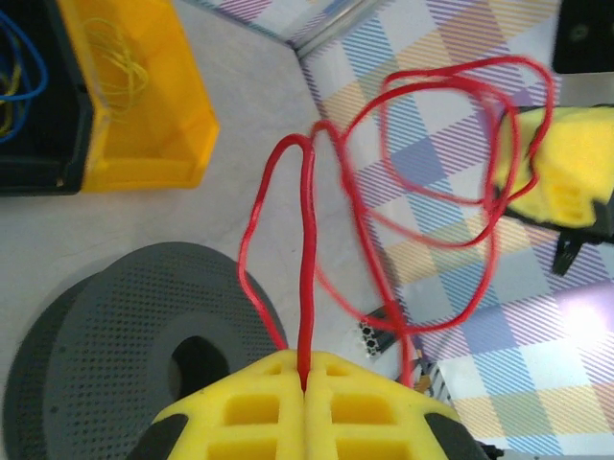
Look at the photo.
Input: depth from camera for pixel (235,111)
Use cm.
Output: ~53.0 centimetres
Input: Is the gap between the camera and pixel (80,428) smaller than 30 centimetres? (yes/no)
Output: Yes
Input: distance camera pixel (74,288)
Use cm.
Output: ~27.8 centimetres
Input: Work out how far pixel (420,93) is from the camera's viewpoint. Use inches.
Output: ~28.7 inches
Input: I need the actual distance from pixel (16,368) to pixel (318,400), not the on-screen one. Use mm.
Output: ~258 millimetres
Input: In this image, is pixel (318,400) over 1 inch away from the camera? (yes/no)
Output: Yes
